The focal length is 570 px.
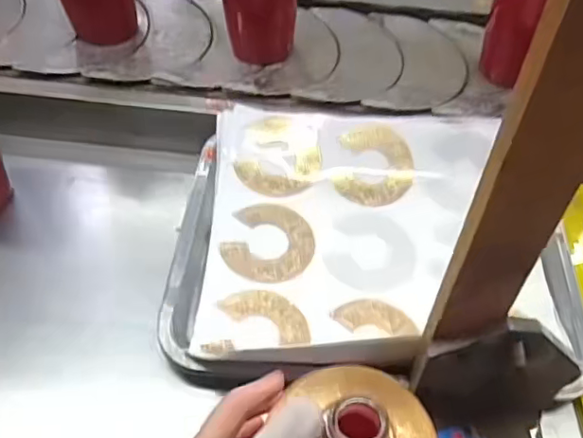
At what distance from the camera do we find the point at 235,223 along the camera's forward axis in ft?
1.722

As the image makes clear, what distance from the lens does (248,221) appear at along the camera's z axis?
1.736 feet

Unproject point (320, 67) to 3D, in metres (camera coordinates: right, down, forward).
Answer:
(0.034, -0.176, 0.662)

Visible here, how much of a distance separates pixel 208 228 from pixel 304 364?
158 mm

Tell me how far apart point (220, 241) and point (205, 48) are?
0.278 metres

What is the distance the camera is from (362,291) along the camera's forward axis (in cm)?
49.1

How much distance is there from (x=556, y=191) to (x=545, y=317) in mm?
264

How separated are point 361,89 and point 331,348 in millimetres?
320

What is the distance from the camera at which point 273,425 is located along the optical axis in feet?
0.775

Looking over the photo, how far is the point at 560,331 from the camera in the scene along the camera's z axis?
0.468 metres

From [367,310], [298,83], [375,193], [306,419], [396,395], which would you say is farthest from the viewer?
[298,83]

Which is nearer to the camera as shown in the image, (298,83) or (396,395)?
(396,395)

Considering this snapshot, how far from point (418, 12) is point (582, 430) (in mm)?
525

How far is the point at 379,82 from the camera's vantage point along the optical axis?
0.649 m

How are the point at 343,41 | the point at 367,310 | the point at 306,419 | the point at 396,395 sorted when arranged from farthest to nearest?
the point at 343,41 → the point at 367,310 → the point at 396,395 → the point at 306,419

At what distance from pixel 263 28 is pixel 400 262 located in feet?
1.027

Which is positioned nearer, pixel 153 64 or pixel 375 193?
pixel 375 193

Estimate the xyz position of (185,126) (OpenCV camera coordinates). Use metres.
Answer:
(-0.122, -0.107, 0.669)

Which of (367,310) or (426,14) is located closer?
(367,310)

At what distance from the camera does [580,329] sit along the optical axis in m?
0.459

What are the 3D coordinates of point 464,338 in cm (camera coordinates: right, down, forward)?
(10.6, 7.4, 34.5)

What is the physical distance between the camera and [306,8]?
730 millimetres

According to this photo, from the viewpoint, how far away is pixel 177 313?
1.529ft
